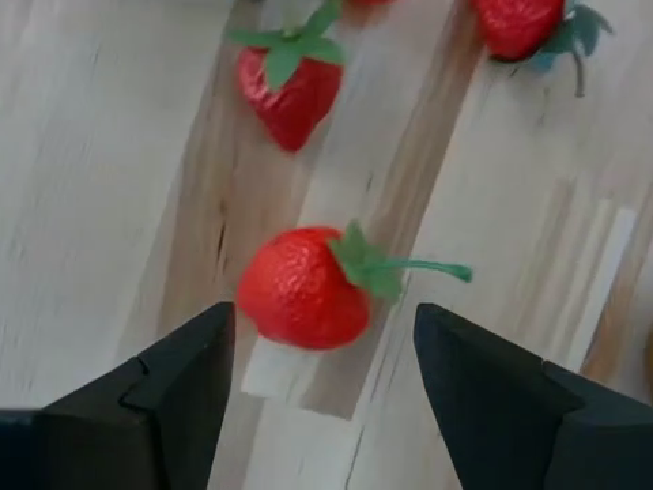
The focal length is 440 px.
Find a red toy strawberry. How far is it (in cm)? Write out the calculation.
Pixel: (289, 63)
Opposite edges: (246, 97), (341, 66)
Span in pixels = √((341 - 246)² + (97 - 66)²) = 100 px
Physical span ≈ 2.9 cm
Depth = focal length × physical span / span in pixels = 440 × 2.9 / 100 = 12.8 cm
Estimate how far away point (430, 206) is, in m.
0.160
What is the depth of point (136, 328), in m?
0.146
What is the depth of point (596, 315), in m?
0.177
